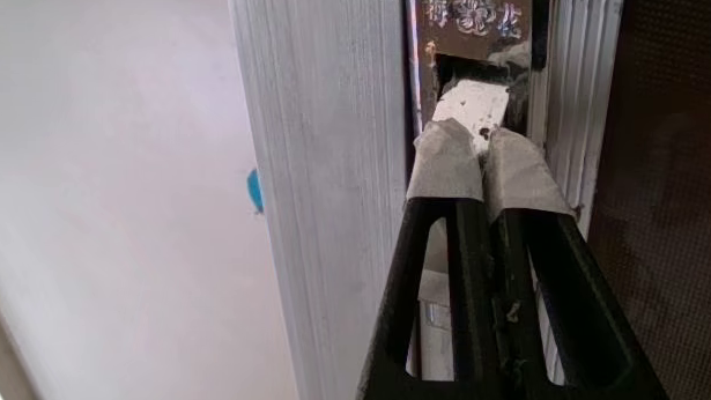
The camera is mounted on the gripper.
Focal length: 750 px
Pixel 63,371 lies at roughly 0.894 metres from the camera.
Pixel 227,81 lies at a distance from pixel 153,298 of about 0.281 metres.
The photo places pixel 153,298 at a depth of 0.674 metres.
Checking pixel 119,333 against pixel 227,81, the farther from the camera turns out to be pixel 119,333.
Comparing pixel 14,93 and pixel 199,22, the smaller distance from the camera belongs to pixel 199,22.
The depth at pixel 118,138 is 0.562 metres.
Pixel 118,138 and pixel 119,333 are 0.266 metres apart.
